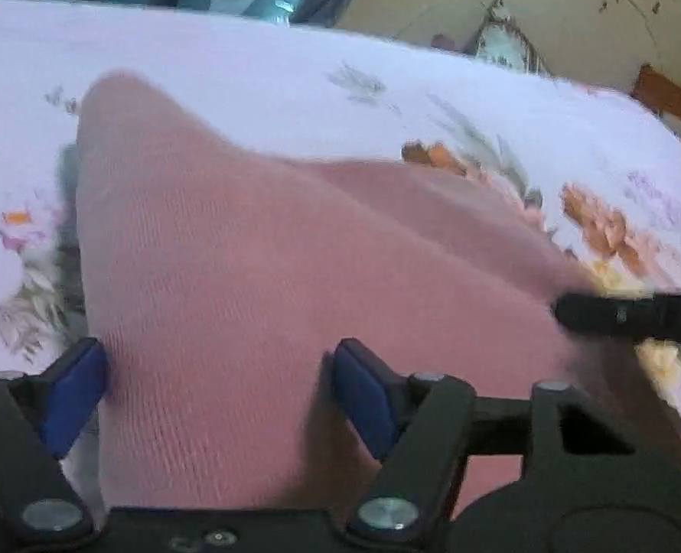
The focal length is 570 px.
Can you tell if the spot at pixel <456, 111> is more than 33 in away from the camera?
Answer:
No
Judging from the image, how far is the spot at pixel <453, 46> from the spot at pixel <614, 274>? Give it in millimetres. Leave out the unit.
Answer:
1267
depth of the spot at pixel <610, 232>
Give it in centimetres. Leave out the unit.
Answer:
45.5
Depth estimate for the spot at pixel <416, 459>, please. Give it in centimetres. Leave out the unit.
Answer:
8.0
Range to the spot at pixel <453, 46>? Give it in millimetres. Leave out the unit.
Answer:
1496
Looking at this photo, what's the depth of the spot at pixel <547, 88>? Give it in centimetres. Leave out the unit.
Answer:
68.4
